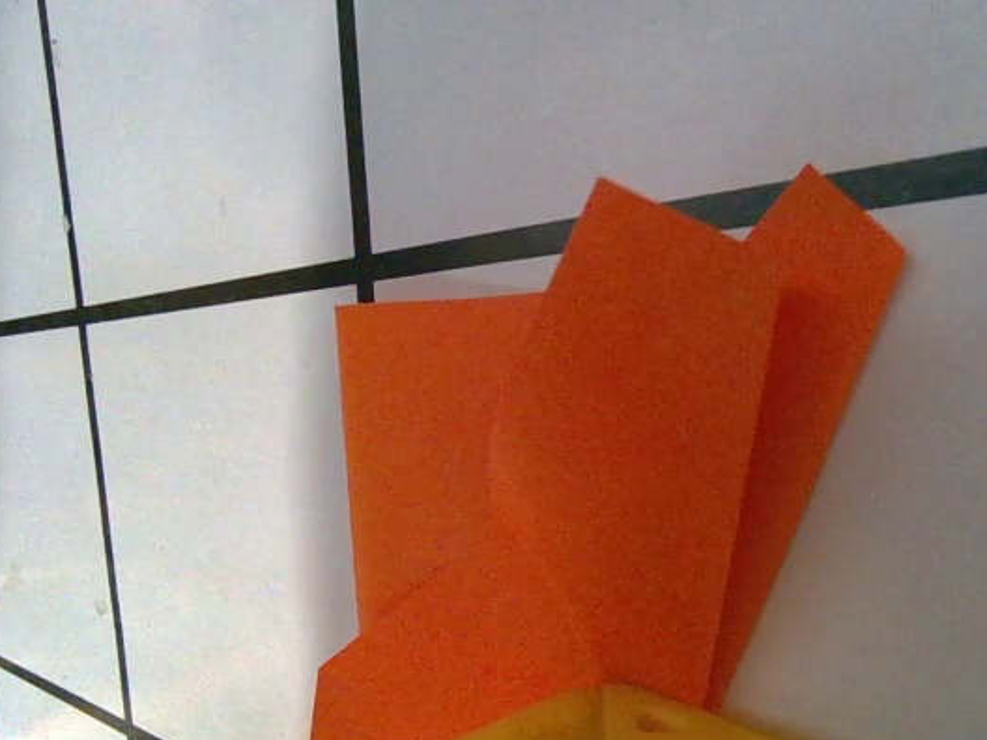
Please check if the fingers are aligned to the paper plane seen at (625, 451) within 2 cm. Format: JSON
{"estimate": false}
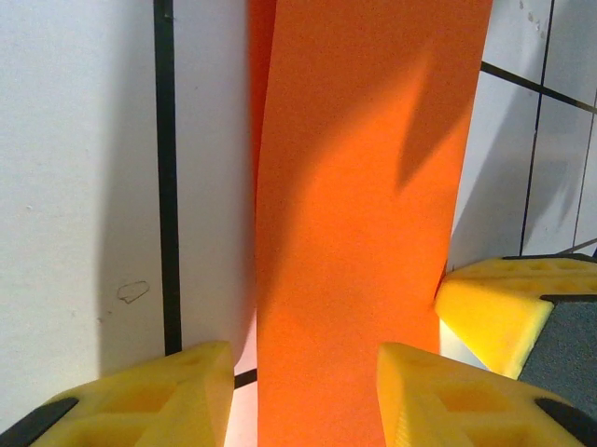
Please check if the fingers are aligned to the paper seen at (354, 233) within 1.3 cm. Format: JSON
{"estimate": false}
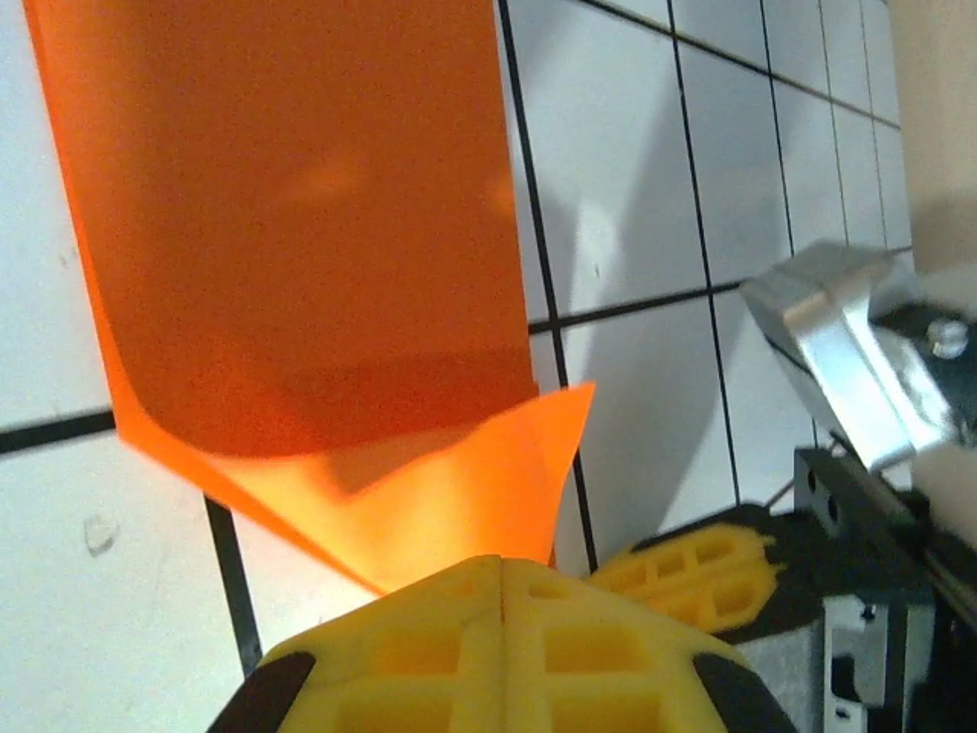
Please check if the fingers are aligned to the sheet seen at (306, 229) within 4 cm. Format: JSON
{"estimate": false}
